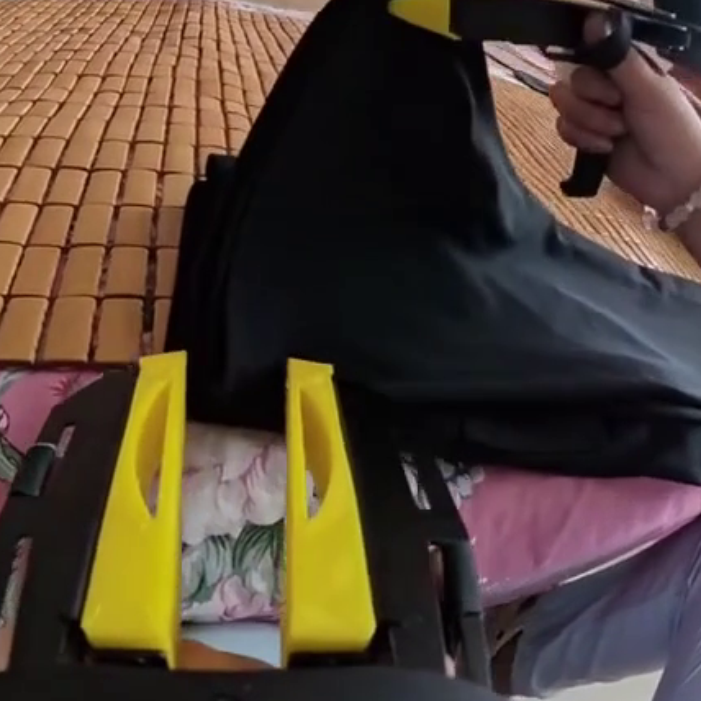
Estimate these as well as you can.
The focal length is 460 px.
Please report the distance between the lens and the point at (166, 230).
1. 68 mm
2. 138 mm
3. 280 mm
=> 3
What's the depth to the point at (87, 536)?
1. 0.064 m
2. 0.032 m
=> 1
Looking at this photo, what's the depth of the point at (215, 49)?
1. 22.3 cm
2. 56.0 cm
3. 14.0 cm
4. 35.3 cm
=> 2
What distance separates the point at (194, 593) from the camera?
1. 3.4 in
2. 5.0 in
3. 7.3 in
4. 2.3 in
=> 3
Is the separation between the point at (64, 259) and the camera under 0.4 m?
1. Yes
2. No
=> 1
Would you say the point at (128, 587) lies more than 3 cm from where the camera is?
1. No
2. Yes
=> 2
